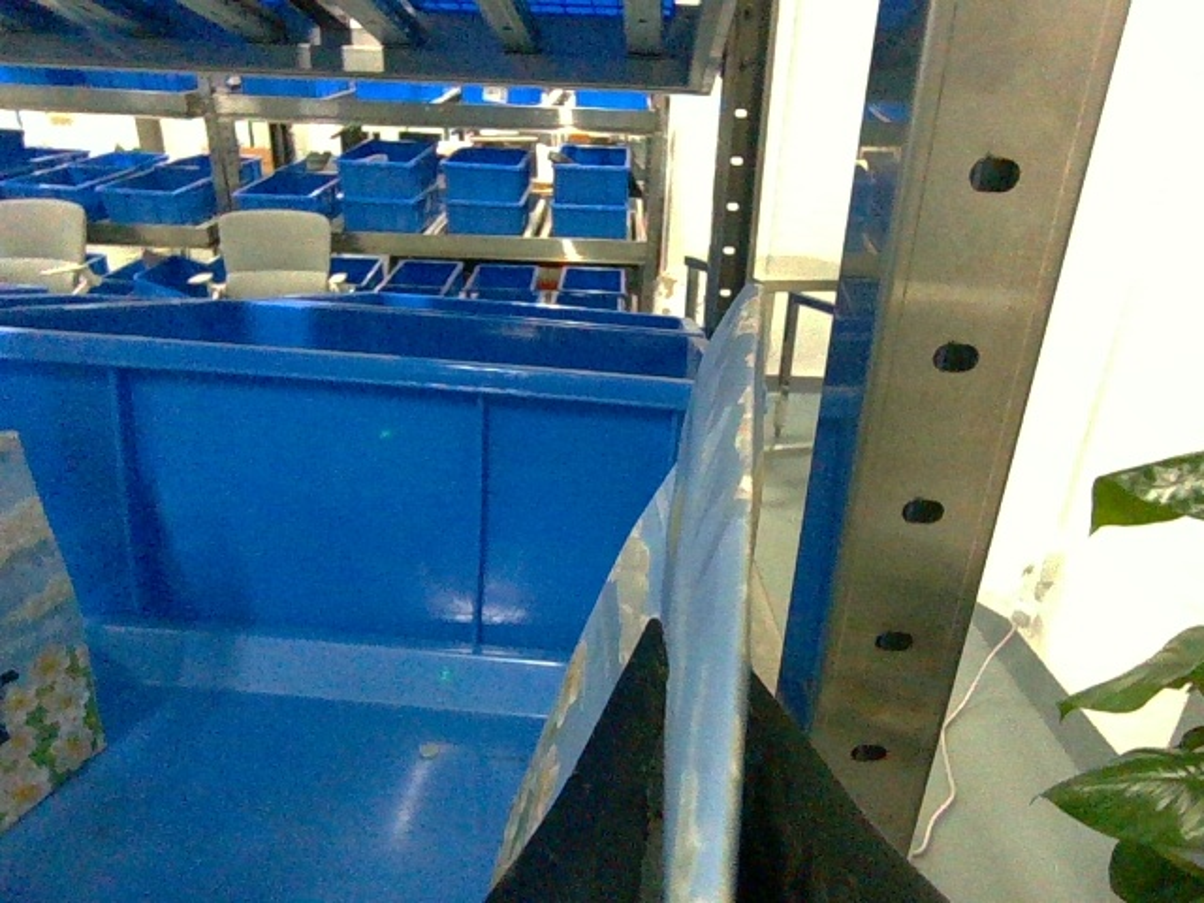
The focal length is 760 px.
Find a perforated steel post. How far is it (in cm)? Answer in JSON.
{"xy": [941, 433], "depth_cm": 22.3}
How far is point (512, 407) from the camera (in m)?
0.382
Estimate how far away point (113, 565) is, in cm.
41.3
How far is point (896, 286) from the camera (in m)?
0.207
